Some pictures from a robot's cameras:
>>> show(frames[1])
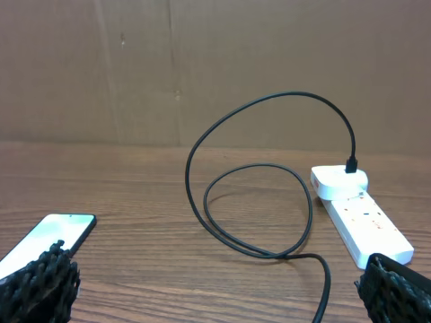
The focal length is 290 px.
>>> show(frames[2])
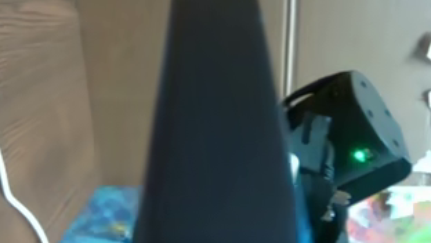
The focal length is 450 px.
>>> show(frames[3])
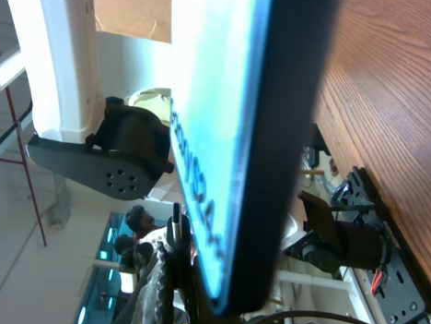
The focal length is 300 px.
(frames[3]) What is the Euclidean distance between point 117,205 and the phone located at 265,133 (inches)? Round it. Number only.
167

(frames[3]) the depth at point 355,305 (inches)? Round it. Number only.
63

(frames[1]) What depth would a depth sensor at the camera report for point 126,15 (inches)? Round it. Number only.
22

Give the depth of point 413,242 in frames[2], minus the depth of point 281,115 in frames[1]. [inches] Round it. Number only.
19

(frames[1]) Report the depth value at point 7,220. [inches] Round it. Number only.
17

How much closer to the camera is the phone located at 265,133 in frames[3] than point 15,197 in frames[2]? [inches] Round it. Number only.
25

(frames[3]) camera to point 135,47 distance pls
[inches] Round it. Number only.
110

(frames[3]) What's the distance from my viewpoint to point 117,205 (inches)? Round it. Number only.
158

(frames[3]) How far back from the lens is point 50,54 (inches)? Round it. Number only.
9

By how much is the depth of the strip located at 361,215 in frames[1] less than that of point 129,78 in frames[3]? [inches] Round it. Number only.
103

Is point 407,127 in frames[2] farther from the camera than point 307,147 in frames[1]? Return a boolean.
true

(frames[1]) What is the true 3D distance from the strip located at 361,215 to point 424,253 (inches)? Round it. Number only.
3

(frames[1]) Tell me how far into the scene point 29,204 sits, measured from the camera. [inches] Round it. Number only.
18

